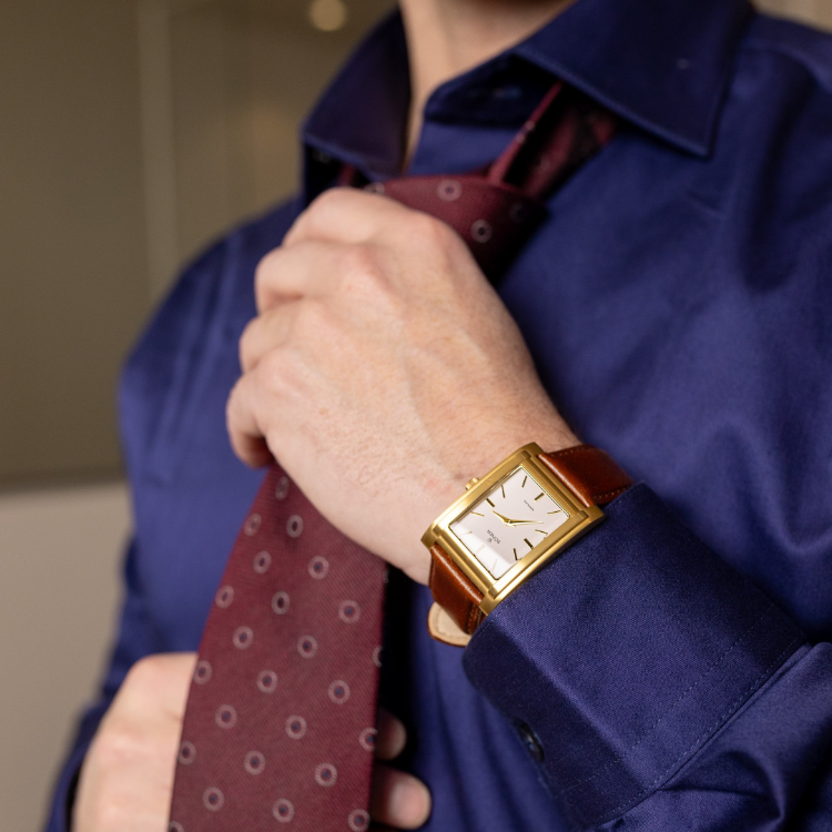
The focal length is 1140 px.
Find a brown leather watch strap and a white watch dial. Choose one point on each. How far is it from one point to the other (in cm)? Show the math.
Brown leather watch strap: at (585, 487), depth ~ 27.5 cm
White watch dial: at (509, 523), depth ~ 27.4 cm
Offset across the image ~ 2.0 cm
Depth offset = 27.5 - 27.4 = 0.1 cm
Total distance = sqrt(offset across the image**2 + depth offset**2) = sqrt(2.0**2 + 0.1**2) = 2.0 cm
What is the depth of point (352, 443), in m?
0.30
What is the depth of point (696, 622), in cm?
26.5
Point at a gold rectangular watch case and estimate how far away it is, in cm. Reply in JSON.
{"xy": [539, 551], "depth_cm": 26.9}
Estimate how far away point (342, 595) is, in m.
0.31
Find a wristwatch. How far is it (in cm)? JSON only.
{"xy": [513, 529], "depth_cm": 27.3}
